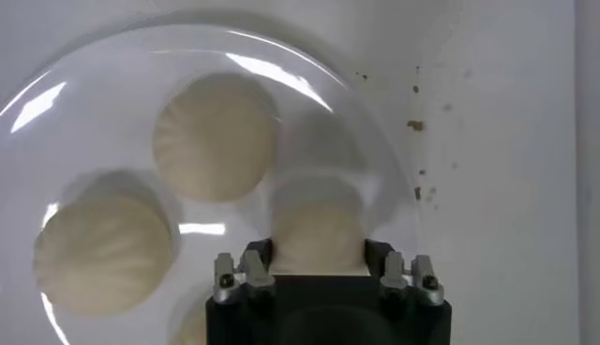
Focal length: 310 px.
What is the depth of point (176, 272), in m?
0.23
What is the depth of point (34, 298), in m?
0.22
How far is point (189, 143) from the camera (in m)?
0.20
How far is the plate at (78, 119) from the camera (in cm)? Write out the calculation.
True size ≈ 19.0 cm
Edge pixels: (203, 25), (208, 291)
Size in pixels = √((208 − 203)² + (291 − 25)²) = 266 px
Depth = focal length × true size / size in pixels = 310 × 19.0 / 266 = 22.1 cm
